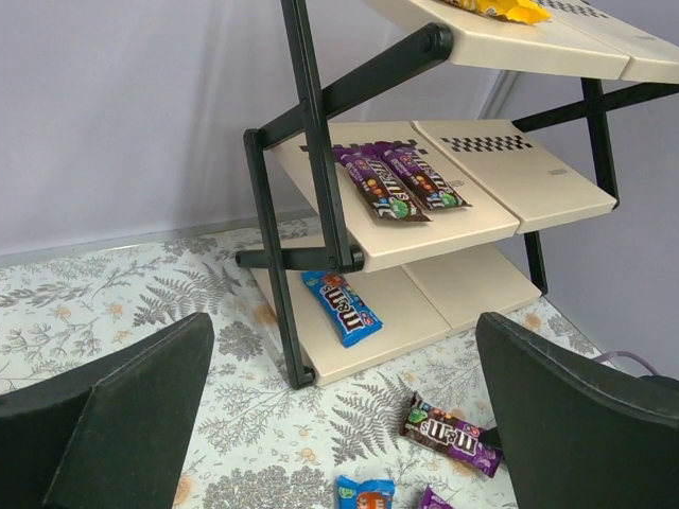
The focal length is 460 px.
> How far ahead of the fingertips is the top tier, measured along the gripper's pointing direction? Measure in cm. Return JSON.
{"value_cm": 31.0}
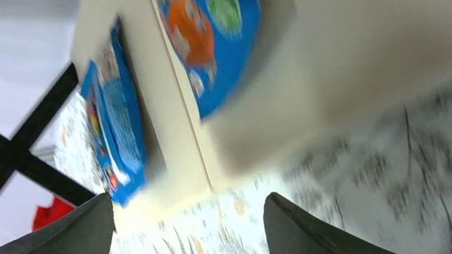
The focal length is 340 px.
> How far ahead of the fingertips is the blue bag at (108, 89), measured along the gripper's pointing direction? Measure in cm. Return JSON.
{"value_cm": 12.5}
